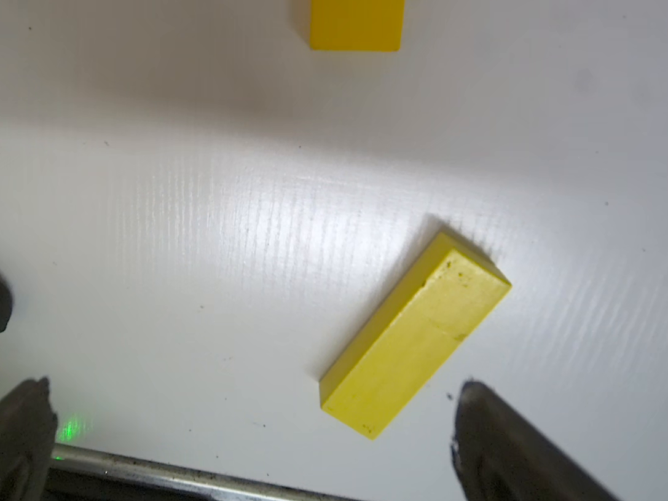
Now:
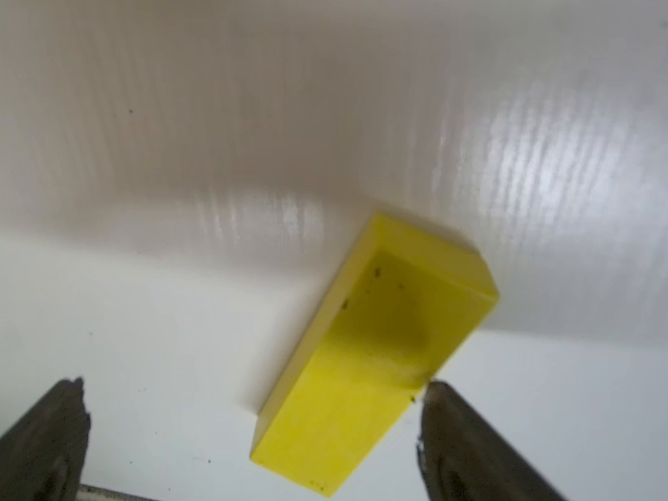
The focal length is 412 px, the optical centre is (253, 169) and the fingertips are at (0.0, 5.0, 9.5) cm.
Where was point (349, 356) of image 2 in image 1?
[416, 322]
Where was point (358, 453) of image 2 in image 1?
[405, 398]
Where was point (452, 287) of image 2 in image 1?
[486, 277]
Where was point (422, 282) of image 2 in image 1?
[471, 272]
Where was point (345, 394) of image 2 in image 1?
[406, 350]
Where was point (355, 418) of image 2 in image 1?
[409, 369]
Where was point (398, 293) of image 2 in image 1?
[456, 277]
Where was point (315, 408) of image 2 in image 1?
[382, 362]
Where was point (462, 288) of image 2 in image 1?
[492, 278]
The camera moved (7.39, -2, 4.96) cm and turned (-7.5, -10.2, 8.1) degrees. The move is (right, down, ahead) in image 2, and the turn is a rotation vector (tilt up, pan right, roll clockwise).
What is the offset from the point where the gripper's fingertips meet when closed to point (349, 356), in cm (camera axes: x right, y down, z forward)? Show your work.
In image 1: (416, 322)
Lens distortion: small
Corrected for the turn = (416, 322) rotated by (7.5, 10.2, -8.1) degrees = (518, 244)
Shift in x = 518 - 349 = 169 px
Pixels from centre = 518 - 253 = 265 px
Depth = (focal length * move right - pixels from centre * move ahead) / shift = (412 * 7.39 - 265 * 4.96) / 169 = (3044.68 - 1314.4) / 169 = 1730.28 / 169 = 10.2 cm
Right of the camera ≈ 2.4 cm
Down from the camera ≈ 4.3 cm
From the fingertips = (right, down, depth) - fingertips = (2.4, 4.3, 10.2) - (0.0, 5.0, 9.5) = (2.4, -0.7, 0.7) cm
Between the fingers? maybe
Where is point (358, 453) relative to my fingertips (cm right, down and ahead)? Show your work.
In image 1: (405, 398)
Lens distortion: small
Corrected for the turn = (405, 398) rotated by (7.5, 10.2, -8.1) degrees = (512, 320)
Shift in x = 512 - 358 = 154 px
Pixels from centre = 512 - 253 = 259 px
Depth = (focal length * move right - pixels from centre * move ahead) / shift = (412 * 7.39 - 259 * 4.96) / 154 = (3044.68 - 1284.64) / 154 = 1760.04 / 154 = 11.4 cm
Right of the camera ≈ 2.9 cm
Down from the camera ≈ 7.3 cm
From the fingertips = (right, down, depth) - fingertips = (2.9, 7.3, 11.4) - (0.0, 5.0, 9.5) = (2.9, 2.3, 1.9) cm
Between the fingers? no
